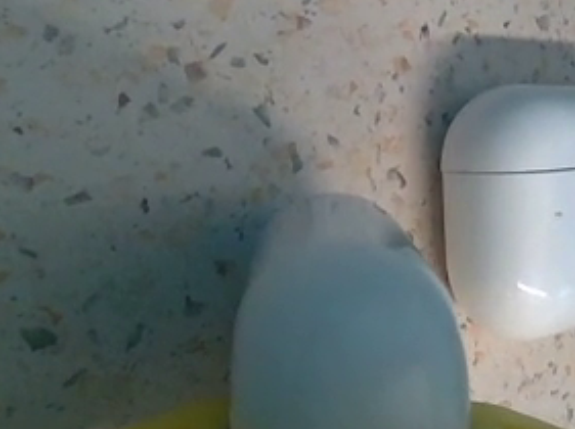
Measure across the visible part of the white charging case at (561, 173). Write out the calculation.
Actual span ~ 4.2 cm
Opposite edges: (561, 86), (561, 329)
Apparent span = 329 - 86 = 243 px
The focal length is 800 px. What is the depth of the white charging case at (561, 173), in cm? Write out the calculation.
Depth = focal length * actual span / apparent span = 800 * 4.2 / 243 = 13.8 cm
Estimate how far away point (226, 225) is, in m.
0.114
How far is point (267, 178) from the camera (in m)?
0.119
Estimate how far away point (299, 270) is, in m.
0.071
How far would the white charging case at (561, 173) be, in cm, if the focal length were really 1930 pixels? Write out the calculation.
Depth = focal length * actual span / apparent span = 1930 * 4.2 / 243 = 33.4 cm
